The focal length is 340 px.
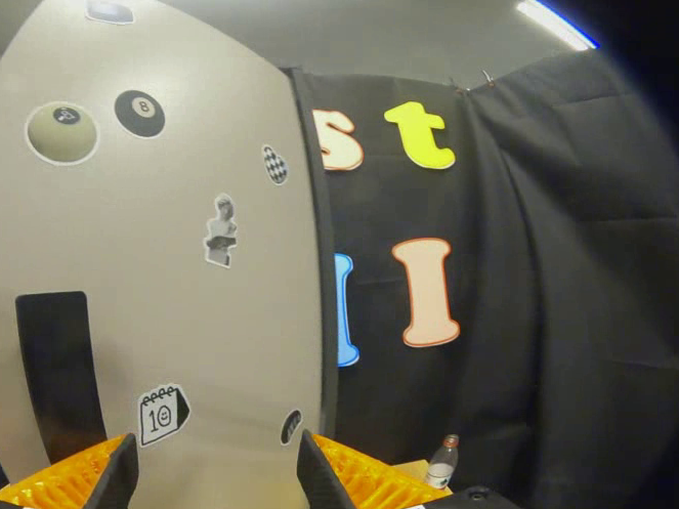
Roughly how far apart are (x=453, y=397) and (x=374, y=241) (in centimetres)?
56.5

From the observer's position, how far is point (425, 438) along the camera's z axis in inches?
33.39

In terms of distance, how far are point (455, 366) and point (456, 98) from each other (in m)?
1.038

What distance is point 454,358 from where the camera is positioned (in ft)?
2.962

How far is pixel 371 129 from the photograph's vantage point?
0.992 meters

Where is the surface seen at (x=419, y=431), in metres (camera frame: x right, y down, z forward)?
(0.281, 0.563, 0.850)

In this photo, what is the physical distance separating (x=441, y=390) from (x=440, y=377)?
0.153 feet

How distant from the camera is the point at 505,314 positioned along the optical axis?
943 millimetres

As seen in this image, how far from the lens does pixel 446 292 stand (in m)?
0.932

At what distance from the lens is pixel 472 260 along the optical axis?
0.964 meters

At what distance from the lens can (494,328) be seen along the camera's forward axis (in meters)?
0.933

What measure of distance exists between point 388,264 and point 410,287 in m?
0.092

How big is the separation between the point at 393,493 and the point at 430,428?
0.936 m

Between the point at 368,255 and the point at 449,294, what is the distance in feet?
0.885

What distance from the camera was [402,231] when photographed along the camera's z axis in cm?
94.1

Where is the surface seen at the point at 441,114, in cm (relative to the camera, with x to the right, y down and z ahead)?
(40.4, -56.4, 105.4)

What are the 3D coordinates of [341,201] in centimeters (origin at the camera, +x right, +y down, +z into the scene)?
(1.2, -16.8, 92.7)

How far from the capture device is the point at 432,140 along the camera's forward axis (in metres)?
1.022
